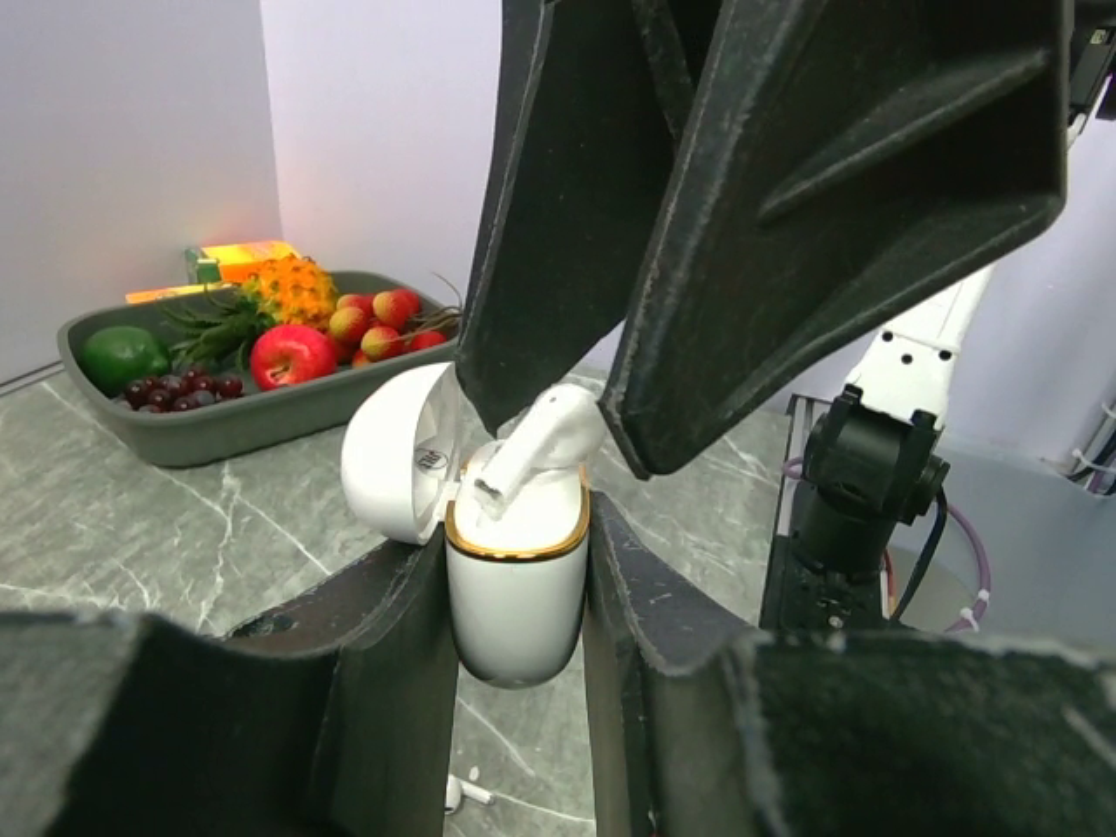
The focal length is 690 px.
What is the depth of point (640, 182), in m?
0.13
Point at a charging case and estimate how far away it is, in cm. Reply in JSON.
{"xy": [517, 565], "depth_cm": 9.6}
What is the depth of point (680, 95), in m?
0.13
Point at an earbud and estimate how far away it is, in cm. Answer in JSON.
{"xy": [459, 789], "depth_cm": 35.7}
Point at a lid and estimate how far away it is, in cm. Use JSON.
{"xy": [401, 452], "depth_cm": 9.6}
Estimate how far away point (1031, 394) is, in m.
0.71
